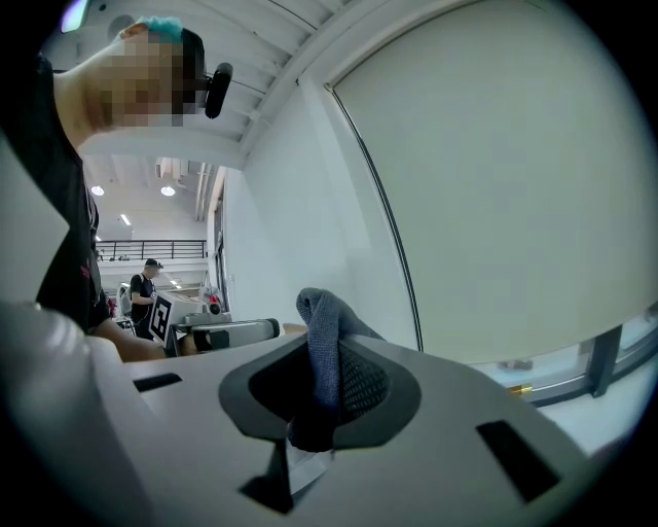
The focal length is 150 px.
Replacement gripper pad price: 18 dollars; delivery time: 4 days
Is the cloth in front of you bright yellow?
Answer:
No, the cloth is a greyish blue.
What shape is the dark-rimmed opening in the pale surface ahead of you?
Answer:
Roughly hexagonal
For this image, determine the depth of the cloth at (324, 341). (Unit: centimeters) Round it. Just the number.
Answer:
9
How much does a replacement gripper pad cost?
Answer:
A replacement gripper pad costs 18 dollars.
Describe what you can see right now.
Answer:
A greyish-blue cloth hangs in a dark opening in a pale surface, with a person in dark clothing close by on the left, another person in the background, and a white wall and a large pale blind on the right.
